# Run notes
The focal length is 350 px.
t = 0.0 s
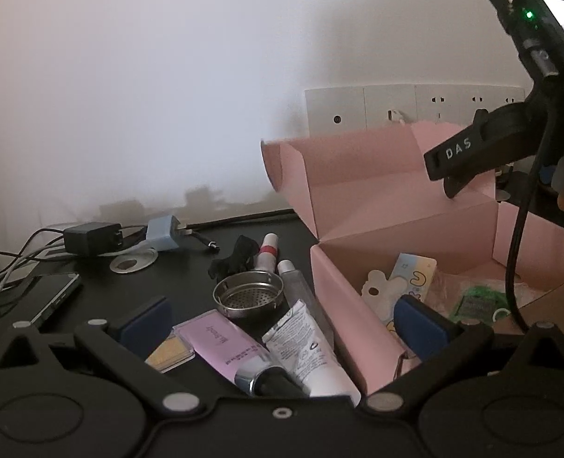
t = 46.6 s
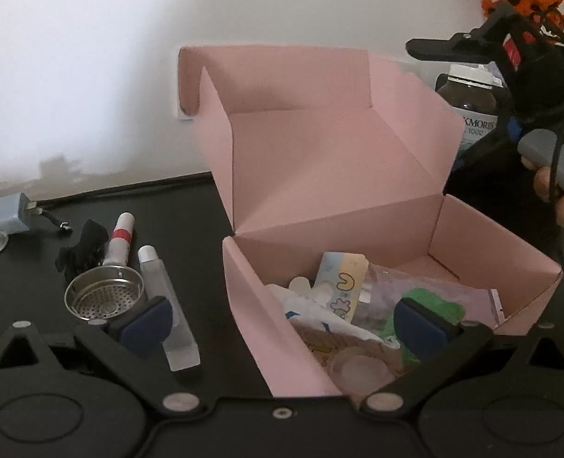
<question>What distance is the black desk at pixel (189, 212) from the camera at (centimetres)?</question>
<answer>33.1</answer>
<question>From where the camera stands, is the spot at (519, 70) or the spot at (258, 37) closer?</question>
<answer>spot at (519, 70)</answer>
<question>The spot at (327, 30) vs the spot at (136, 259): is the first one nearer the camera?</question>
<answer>no</answer>
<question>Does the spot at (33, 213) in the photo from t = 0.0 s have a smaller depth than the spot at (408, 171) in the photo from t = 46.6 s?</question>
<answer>no</answer>
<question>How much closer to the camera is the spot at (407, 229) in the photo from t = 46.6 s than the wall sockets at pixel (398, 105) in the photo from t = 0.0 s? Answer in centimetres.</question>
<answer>22.7</answer>
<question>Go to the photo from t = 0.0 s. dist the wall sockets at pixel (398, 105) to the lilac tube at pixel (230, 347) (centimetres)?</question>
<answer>41.4</answer>
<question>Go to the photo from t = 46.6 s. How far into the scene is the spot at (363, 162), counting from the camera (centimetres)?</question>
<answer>23.8</answer>
